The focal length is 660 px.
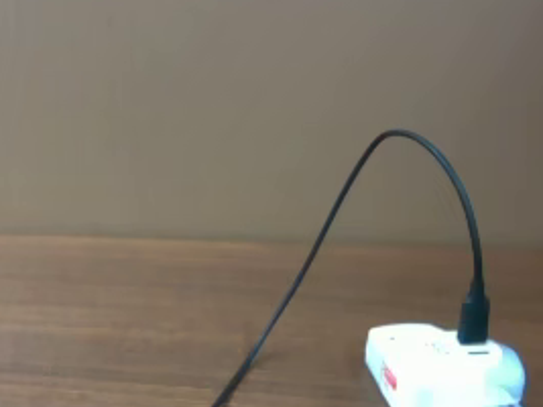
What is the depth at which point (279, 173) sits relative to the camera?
24.84 inches

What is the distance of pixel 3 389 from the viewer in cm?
40.0

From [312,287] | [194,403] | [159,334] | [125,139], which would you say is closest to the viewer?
[194,403]

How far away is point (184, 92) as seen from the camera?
0.60m

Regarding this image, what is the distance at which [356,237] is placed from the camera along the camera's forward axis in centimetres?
65.7

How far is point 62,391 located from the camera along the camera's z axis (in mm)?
403

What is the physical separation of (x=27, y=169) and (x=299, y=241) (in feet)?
0.90

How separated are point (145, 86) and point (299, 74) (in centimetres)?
13.7

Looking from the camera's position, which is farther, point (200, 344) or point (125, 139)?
point (125, 139)

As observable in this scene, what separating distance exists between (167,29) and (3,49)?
151 millimetres

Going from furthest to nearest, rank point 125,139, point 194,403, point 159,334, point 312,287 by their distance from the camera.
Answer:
1. point 125,139
2. point 312,287
3. point 159,334
4. point 194,403

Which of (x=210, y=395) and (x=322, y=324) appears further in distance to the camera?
(x=322, y=324)

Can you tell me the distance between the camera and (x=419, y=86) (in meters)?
0.61

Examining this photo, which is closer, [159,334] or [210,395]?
[210,395]

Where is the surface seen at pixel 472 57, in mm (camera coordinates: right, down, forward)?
(165, -121, 600)

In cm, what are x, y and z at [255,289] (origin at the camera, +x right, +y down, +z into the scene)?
(-1.5, 7.2, 54.8)

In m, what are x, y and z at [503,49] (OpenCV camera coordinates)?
(0.189, -0.126, 0.599)

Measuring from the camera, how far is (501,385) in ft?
1.18

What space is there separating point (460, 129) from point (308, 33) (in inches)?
6.32

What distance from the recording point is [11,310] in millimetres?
493

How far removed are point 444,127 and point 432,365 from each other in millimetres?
312

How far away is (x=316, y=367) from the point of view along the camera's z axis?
44.8cm

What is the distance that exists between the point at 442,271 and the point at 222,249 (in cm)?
19.4
